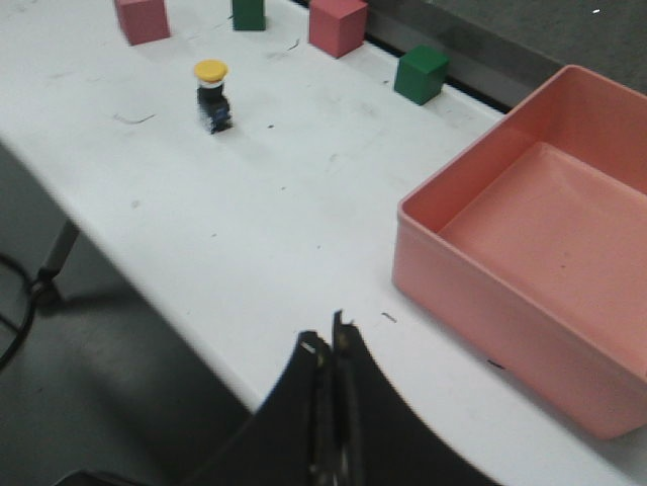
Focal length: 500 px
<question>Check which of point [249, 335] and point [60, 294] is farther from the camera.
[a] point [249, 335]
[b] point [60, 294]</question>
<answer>b</answer>
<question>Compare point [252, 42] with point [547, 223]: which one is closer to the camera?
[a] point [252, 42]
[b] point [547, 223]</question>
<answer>b</answer>
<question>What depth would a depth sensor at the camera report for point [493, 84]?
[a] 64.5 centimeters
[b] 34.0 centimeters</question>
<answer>a</answer>
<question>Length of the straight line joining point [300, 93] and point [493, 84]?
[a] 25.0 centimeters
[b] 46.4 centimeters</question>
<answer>a</answer>
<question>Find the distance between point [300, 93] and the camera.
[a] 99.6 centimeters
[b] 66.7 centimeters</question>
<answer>b</answer>
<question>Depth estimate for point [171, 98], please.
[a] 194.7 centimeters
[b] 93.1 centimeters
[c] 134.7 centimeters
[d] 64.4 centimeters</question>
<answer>d</answer>
